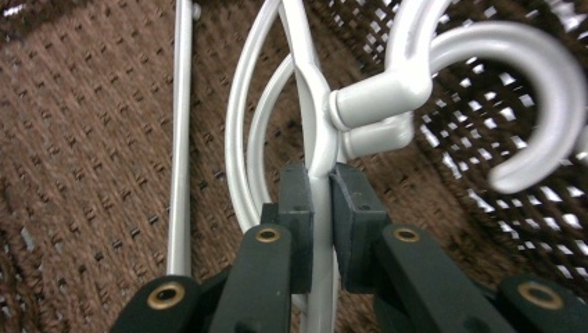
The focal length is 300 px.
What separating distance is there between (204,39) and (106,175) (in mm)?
114

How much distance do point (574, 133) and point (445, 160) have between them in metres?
0.109

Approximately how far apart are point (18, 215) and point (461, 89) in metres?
0.264

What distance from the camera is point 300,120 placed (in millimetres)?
202

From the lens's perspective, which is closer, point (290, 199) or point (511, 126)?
point (290, 199)

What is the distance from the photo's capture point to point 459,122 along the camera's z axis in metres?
0.164

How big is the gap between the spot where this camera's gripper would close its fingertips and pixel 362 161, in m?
0.088

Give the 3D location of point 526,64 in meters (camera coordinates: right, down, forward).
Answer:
(0.066, -0.029, 0.084)

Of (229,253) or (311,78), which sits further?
(229,253)

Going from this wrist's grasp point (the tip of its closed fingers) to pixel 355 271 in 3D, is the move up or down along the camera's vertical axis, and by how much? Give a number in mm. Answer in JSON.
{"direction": "down", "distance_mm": 20}

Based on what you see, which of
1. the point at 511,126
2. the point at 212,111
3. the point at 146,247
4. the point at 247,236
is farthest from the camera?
the point at 212,111

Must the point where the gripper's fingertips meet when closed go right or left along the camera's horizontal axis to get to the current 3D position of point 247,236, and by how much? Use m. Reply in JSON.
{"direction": "left", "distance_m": 0.020}

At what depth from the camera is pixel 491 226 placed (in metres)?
0.182

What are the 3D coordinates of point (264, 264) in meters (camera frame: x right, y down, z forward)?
(-0.006, 0.020, 0.061)

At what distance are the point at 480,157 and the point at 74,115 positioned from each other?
0.831 feet

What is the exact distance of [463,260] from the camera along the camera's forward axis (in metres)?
0.180

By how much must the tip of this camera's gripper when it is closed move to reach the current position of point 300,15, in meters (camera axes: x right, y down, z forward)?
(-0.007, -0.066, 0.003)

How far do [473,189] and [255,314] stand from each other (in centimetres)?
17.9

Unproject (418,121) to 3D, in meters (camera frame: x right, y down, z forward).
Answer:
(0.080, -0.029, 0.194)

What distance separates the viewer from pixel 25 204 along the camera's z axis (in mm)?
185

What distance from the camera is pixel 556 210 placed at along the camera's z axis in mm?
138

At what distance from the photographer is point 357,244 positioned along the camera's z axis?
7.6 cm

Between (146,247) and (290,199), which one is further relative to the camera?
(146,247)

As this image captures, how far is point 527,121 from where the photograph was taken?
0.126 metres

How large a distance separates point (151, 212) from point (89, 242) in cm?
4.0

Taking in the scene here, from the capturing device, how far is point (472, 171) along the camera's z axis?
0.177m

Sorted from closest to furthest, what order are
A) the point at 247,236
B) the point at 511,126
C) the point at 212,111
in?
the point at 247,236
the point at 511,126
the point at 212,111
